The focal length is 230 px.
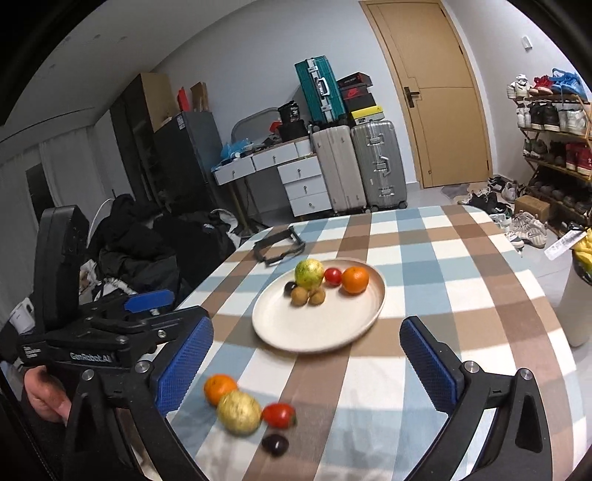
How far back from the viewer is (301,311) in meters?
0.338

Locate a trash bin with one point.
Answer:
(577, 307)

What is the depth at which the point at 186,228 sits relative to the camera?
84.9 cm

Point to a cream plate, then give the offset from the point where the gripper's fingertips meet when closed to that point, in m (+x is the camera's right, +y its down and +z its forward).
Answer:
(296, 329), offset (-0.016, 0.066, 0.178)

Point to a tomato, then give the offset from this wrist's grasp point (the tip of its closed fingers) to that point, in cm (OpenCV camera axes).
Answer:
(278, 415), offset (-2.7, 11.3, 4.5)

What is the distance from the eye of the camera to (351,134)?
1.607 m

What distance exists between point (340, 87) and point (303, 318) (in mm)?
1975

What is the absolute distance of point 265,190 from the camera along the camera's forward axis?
7.891 feet

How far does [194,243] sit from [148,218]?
0.249m

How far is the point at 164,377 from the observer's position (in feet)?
0.191

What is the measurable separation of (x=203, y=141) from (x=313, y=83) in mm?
1228

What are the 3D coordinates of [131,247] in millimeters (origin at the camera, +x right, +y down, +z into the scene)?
(-624, -31, 635)

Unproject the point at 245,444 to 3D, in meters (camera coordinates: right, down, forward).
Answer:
(-0.063, 0.194, 0.168)

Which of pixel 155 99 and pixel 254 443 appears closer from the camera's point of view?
pixel 254 443

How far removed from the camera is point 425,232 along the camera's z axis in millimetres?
442

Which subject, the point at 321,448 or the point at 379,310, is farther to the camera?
the point at 379,310

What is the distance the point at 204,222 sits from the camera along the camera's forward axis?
1013 millimetres

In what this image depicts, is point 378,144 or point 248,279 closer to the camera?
point 248,279

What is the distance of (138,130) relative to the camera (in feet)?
6.051

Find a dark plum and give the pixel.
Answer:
(275, 443)

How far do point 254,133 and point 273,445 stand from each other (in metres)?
2.479

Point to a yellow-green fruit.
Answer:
[238,412]
